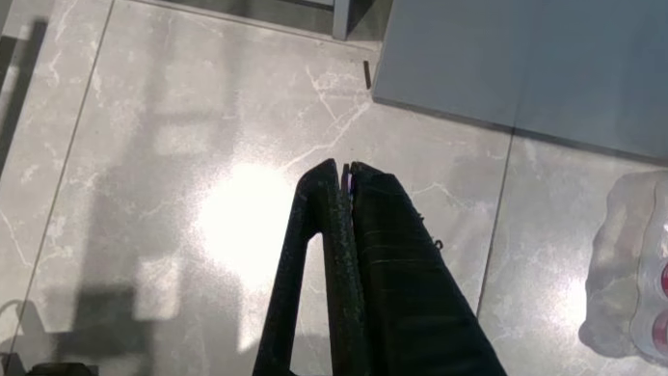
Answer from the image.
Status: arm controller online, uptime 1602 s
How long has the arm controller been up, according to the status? 1602 s
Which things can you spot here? A gripper, floor tiles, a flat grey panel, a small dark strip and a clear plastic object
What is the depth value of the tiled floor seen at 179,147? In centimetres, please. approximately 86.3 cm
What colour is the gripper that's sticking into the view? The gripper is black.
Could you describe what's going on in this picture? A dark gripper reaches into view from the bottom of the frame, pointing over a shiny tiled floor with pale veins. Bright light reflects off the tiles and shadows fall across the left side. A flat panel sits at the upper right, and part of a clear plastic object shows at the right edge.
